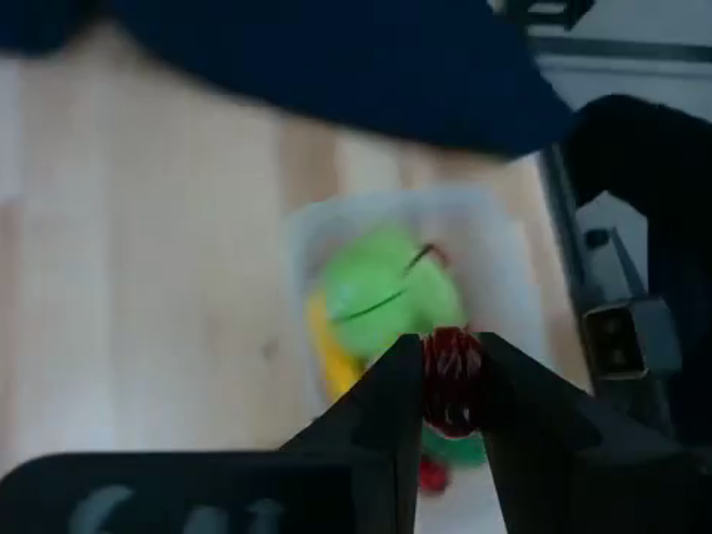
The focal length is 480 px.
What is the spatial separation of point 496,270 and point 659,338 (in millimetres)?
101

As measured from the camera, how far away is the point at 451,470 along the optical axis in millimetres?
258

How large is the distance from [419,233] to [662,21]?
160.6 centimetres

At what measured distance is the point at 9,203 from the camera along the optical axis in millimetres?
268

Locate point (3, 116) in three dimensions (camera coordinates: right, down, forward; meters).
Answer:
(-0.190, -0.082, 0.279)

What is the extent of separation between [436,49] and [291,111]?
110 mm

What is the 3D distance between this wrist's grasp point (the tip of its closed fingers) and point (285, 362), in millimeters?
176

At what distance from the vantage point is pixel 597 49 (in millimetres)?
1314

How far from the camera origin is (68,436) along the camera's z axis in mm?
246

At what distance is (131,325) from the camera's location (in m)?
0.263

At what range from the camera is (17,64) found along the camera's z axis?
28.7 cm

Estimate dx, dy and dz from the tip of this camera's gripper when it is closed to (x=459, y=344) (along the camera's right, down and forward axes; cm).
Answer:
(0.0, -0.4, -1.2)

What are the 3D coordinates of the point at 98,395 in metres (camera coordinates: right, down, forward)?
(-0.128, 0.064, 0.252)

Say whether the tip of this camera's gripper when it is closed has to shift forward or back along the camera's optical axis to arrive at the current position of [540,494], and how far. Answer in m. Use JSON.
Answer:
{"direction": "back", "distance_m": 0.043}

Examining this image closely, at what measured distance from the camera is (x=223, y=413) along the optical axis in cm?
25.9

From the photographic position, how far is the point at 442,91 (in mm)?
319

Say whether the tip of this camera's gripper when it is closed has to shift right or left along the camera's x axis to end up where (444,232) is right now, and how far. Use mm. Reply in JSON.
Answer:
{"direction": "right", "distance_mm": 36}

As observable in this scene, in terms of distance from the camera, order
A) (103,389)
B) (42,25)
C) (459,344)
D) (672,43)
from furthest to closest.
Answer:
(672,43) → (42,25) → (103,389) → (459,344)

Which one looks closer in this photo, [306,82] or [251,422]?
[251,422]

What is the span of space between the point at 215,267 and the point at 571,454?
0.246 m

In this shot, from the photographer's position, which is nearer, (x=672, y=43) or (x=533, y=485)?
(x=533, y=485)

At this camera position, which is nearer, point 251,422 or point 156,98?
point 251,422

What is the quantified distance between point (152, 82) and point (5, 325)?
0.155 meters

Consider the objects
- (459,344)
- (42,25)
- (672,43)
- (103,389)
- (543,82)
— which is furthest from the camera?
(672,43)

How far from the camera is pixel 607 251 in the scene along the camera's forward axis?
321 millimetres

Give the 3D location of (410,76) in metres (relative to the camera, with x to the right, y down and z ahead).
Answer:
(0.037, -0.127, 0.319)

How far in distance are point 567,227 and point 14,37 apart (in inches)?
13.83
